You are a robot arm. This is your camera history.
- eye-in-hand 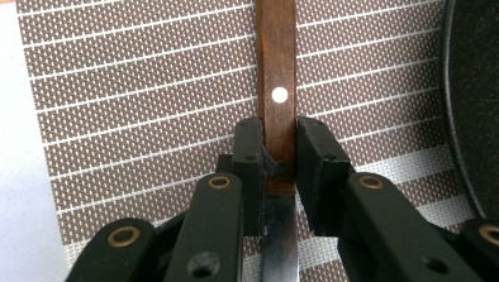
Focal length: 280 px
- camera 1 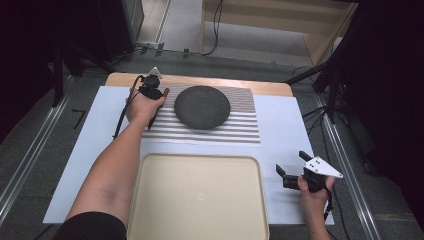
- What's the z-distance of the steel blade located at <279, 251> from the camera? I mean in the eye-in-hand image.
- 92 millimeters.
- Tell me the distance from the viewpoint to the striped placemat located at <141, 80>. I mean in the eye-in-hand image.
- 108 millimeters.
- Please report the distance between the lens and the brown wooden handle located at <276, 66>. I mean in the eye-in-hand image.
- 94 millimeters.
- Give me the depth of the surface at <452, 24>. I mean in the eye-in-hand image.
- 95 millimeters.
